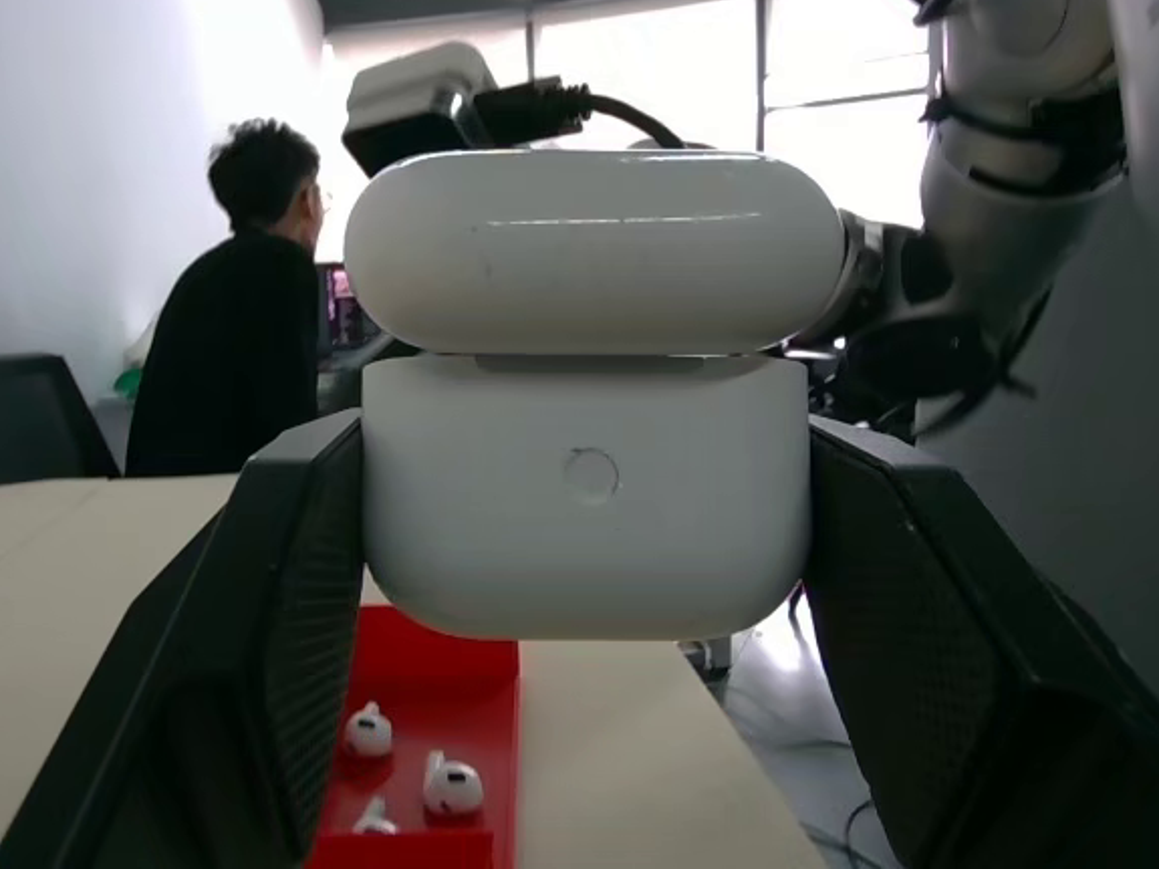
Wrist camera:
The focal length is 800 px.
5 centimeters of clearance, enough for the tiny white stemmed earbud at pixel 452,787? Reply YES or NO.
YES
So how far away from us is the tiny white stemmed earbud at pixel 452,787 in this picture? I need it in cm. Roughly is fine. Leave out the unit.
28
